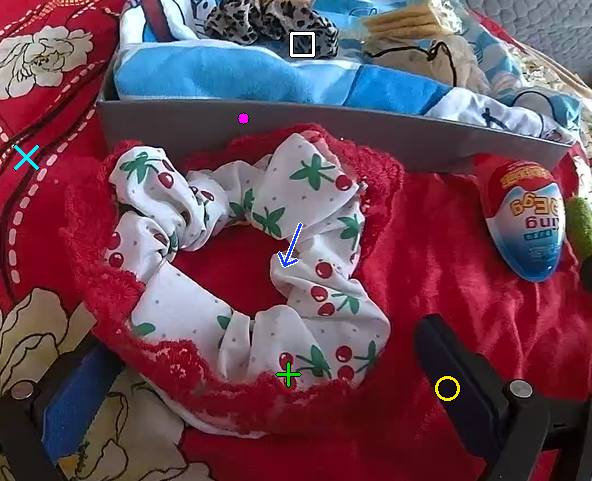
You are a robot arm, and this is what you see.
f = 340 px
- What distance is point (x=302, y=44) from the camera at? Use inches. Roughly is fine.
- Roughly 7 inches.
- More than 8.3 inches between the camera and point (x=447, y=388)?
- no
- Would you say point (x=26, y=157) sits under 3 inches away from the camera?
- no
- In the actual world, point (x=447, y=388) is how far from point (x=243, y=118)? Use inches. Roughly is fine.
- It's about 5 inches.
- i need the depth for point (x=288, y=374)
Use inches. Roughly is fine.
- Roughly 4 inches from the viewpoint.
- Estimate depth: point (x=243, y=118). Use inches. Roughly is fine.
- Approximately 5 inches.
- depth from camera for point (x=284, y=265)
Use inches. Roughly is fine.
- I'd say 4 inches.
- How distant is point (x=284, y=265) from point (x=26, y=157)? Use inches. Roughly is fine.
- Around 5 inches, point to point.
